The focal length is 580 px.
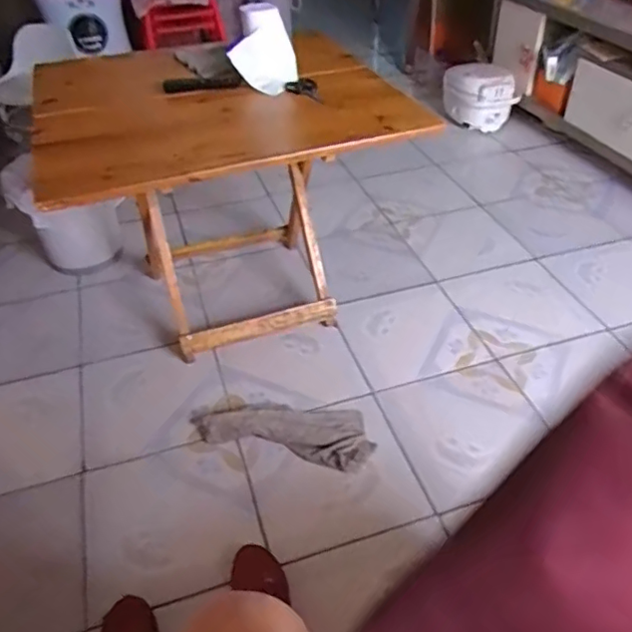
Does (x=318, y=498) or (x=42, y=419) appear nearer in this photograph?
(x=318, y=498)

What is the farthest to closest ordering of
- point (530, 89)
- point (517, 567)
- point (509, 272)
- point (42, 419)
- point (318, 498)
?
1. point (530, 89)
2. point (509, 272)
3. point (42, 419)
4. point (318, 498)
5. point (517, 567)

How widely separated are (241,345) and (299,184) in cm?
37.1

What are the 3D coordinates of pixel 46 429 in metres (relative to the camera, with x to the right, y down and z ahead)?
(-0.548, 0.230, 1.180)

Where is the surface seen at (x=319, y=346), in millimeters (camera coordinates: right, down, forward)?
(8, 68, 1291)

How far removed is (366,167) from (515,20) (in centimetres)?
76.8

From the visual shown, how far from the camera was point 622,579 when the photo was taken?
1.010ft

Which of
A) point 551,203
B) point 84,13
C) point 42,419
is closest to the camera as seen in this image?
point 42,419

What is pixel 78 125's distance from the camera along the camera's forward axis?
3.452 ft

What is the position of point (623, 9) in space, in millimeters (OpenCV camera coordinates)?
(897, -894, 1694)

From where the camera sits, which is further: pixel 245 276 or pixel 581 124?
pixel 581 124

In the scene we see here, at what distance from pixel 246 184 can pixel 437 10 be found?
1230 mm

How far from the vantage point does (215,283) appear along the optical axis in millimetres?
1527

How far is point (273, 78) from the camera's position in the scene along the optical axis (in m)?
1.125

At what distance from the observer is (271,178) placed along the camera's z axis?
6.291ft

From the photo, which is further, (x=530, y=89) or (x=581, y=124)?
(x=530, y=89)

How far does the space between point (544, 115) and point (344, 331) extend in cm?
128.5

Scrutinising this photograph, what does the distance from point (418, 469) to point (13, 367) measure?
3.059 ft

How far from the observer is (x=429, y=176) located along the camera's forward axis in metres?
1.764

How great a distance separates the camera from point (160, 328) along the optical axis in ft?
4.714

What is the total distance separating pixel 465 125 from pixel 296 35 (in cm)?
105.6

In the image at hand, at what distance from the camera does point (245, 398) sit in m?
1.234

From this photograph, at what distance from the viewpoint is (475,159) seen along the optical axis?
1874mm
